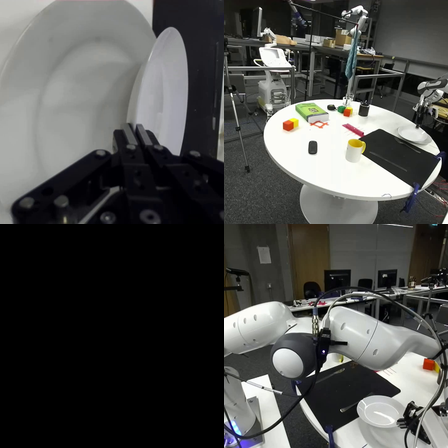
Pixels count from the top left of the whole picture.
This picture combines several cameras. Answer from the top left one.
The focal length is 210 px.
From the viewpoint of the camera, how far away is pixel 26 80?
0.141 metres

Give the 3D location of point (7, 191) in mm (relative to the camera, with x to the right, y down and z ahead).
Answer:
(-70, 54, 137)

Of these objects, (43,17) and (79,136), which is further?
(79,136)

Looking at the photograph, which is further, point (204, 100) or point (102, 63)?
point (204, 100)

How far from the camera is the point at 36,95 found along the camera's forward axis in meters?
0.150

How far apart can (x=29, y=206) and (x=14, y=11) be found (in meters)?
0.134

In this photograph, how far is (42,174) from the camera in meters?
0.161

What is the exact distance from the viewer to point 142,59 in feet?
0.831

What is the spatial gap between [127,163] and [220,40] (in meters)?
0.539

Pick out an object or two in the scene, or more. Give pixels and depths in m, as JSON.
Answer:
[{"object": "smaller white plate", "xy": [171, 78], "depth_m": 0.280}, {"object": "larger white plate", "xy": [68, 93], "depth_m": 0.181}]

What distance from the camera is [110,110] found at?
9.02 inches

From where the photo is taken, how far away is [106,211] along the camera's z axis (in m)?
0.080

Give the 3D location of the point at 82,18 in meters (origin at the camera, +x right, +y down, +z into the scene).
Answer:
(-0.025, -0.077, 0.174)

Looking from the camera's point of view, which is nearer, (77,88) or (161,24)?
(77,88)

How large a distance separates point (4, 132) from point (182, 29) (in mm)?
336

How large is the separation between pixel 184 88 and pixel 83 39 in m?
0.166

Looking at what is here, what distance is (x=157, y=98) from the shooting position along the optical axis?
0.877 ft

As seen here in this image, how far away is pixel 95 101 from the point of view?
0.687ft
